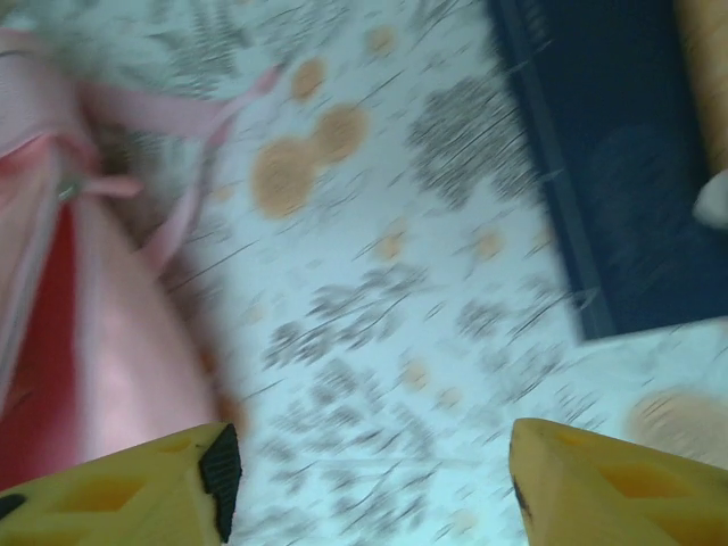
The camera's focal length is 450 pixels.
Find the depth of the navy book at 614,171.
16.8 centimeters

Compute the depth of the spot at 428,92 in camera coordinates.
21.2 centimeters

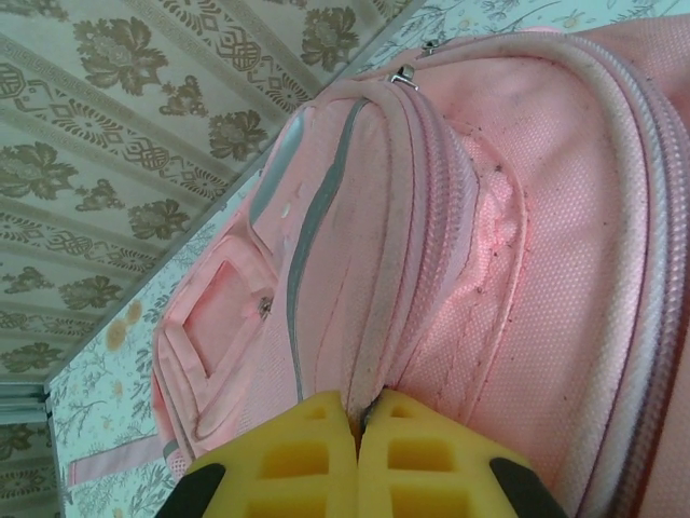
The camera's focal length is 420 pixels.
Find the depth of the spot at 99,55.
34.0 centimeters

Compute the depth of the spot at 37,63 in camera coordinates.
32.4 centimeters

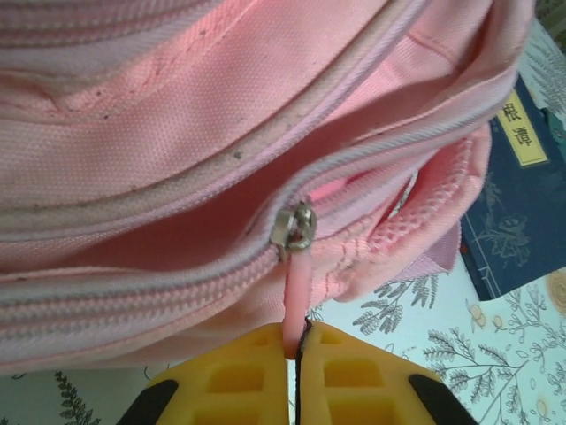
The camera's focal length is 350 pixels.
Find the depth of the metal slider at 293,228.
8.2 centimeters

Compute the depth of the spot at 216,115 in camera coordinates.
7.6 centimeters

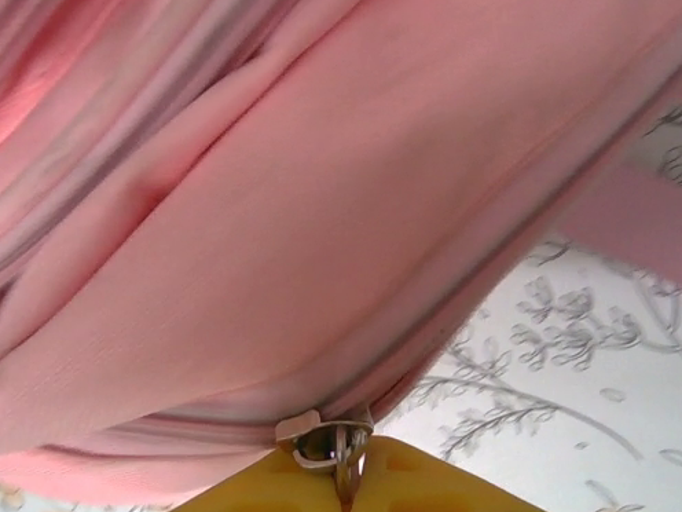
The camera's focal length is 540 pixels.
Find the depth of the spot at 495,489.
7.2 centimeters

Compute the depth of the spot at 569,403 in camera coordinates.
17.5 centimeters

